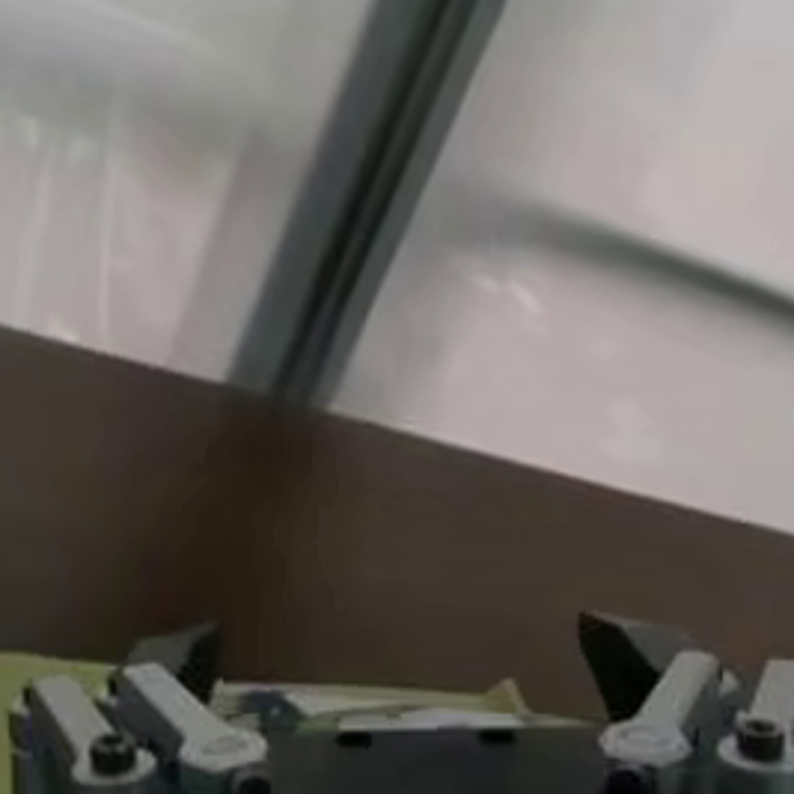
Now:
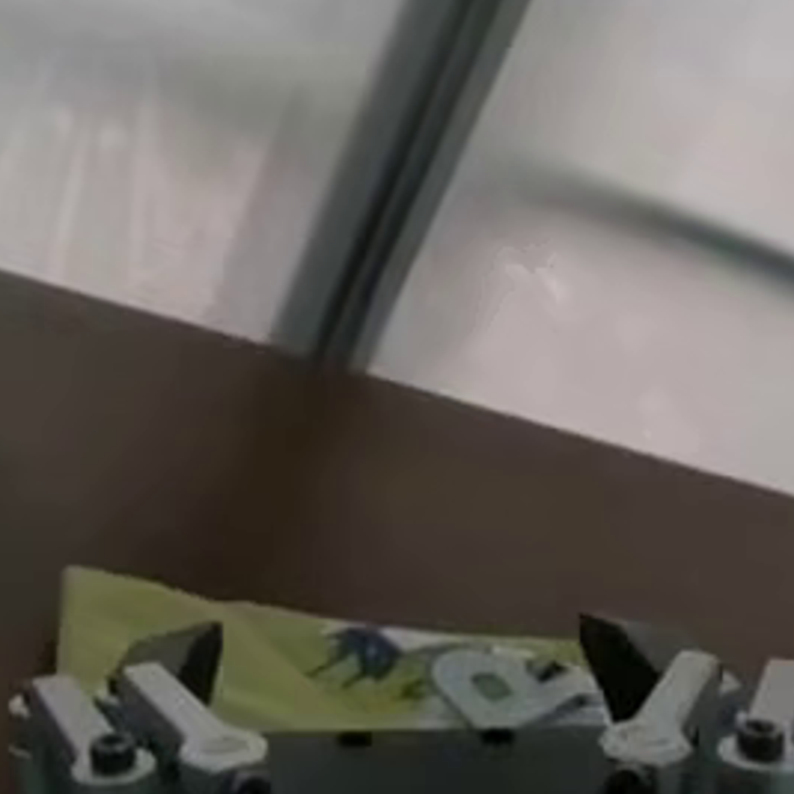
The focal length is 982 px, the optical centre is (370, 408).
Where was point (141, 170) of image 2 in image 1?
[96, 203]
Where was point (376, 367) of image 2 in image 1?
[337, 406]
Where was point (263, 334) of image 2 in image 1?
[221, 374]
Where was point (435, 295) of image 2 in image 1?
[399, 327]
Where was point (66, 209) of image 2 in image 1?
[20, 242]
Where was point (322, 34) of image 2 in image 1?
[282, 64]
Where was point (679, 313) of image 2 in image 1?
[644, 342]
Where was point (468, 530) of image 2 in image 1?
[433, 578]
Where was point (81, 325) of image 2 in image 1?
[33, 369]
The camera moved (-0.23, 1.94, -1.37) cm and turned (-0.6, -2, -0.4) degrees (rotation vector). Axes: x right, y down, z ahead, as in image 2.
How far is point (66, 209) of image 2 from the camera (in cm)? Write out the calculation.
Same point in image 1: (20, 242)
Lens distortion: small
Corrected for the turn = (20, 242) rotated by (0.6, 2, 0.4) degrees = (59, 231)
Disparity in y = 231 - 209 = 22 px
Pixels from centre = 231 - 408 = -177 px
Depth = (focal length * move down - pixels from centre * move ahead) / disparity = (982 * 1.94 - (-177) * (-1.37)) / 22 = (1905.08 - 242.49) / 22 = 1662.59 / 22 = 75.6 cm
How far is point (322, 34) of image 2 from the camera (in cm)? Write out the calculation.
Same point in image 1: (282, 64)
Lens distortion: small
Corrected for the turn = (282, 64) rotated by (0.6, 2, 0.4) degrees = (319, 53)
Disparity in y = 53 - 34 = 19 px
Pixels from centre = 53 - 408 = -355 px
Depth = (focal length * move down - pixels from centre * move ahead) / disparity = (982 * 1.94 - (-355) * (-1.37)) / 19 = (1905.08 - 486.35) / 19 = 1418.73 / 19 = 74.7 cm
